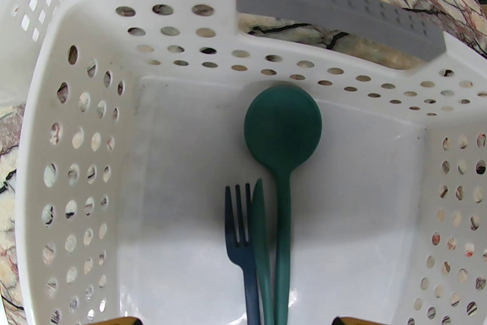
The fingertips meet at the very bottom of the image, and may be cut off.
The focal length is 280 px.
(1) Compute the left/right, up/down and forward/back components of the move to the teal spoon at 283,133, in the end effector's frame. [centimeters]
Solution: right 1.9 centimeters, then up 3.8 centimeters, then forward 7.7 centimeters
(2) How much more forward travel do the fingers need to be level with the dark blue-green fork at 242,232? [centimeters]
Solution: 6.0 centimeters
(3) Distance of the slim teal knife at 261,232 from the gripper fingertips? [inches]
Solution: 2.4 inches
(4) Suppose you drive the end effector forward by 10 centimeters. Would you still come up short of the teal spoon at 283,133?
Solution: no
